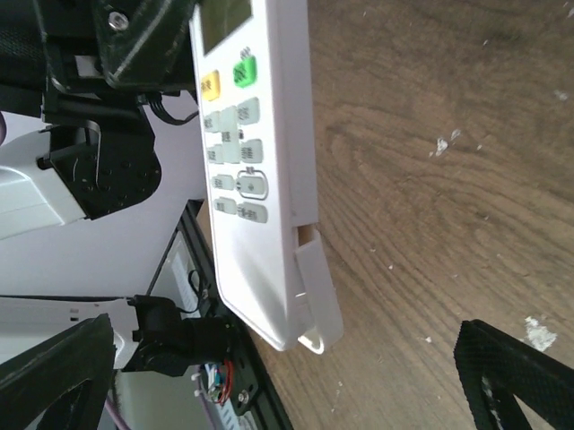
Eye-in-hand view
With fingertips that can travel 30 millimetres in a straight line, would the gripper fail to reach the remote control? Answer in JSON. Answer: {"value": true}
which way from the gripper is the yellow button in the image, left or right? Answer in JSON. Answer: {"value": "left"}
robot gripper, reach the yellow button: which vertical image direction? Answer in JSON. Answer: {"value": "up"}
